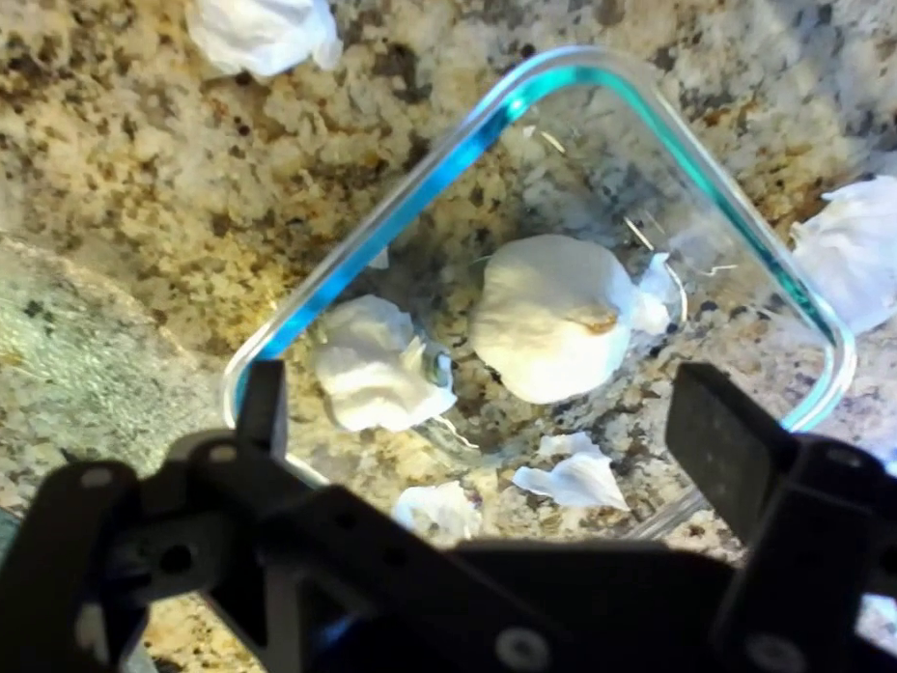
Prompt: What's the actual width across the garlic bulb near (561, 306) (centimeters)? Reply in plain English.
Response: The width across the garlic bulb near (561, 306) works out to 5.6 cm.

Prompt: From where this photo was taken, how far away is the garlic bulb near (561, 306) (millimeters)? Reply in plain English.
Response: Measured from the camera, the garlic bulb near (561, 306) is 235 mm away.

